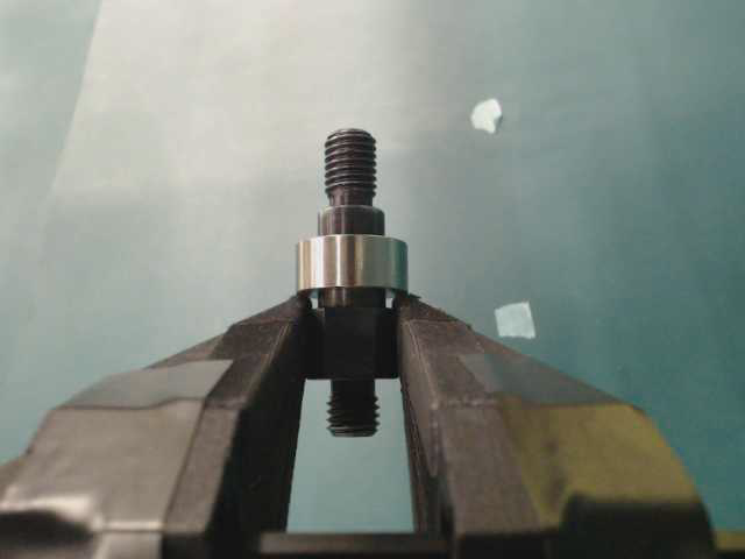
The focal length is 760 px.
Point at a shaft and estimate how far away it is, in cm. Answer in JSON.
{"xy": [350, 163], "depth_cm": 16.0}
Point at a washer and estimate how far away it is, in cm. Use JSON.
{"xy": [352, 263], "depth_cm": 15.5}
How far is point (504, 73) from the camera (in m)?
0.267
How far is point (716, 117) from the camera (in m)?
0.240
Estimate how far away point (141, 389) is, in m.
0.087
